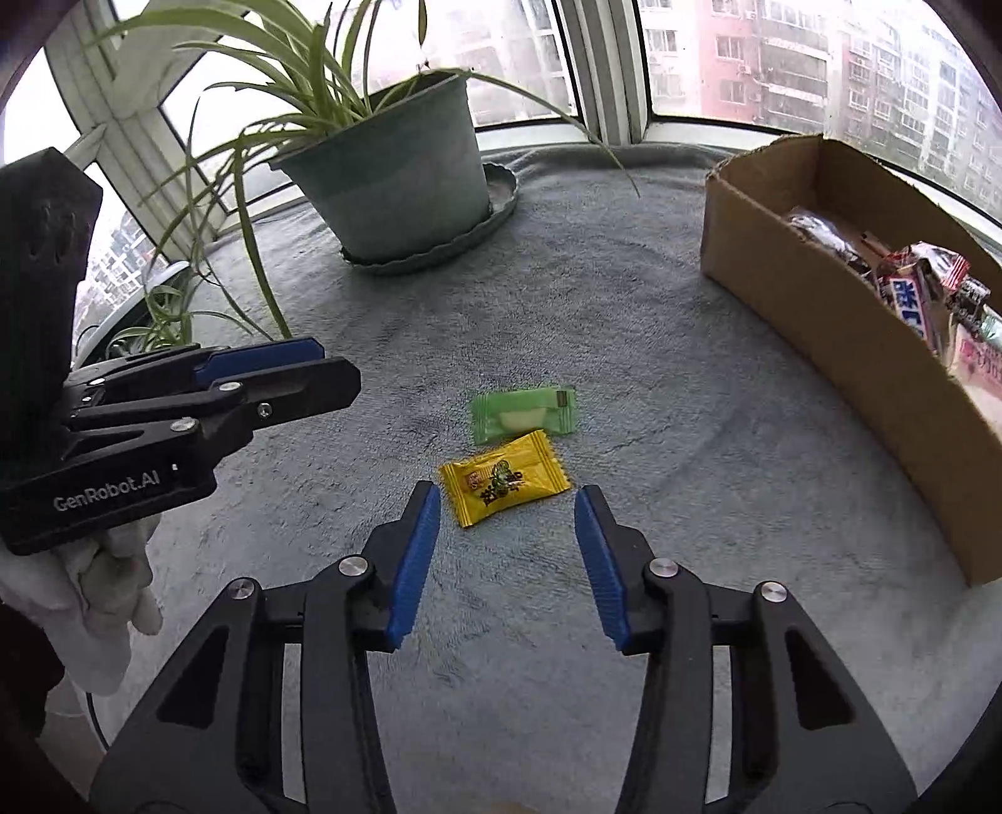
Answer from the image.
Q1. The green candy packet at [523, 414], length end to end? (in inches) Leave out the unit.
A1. 1.9

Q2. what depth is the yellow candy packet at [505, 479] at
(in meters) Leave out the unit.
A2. 0.149

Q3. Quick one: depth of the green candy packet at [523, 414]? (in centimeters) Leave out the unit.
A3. 16.9

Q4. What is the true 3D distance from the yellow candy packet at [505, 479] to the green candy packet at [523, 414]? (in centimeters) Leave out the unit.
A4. 3.3

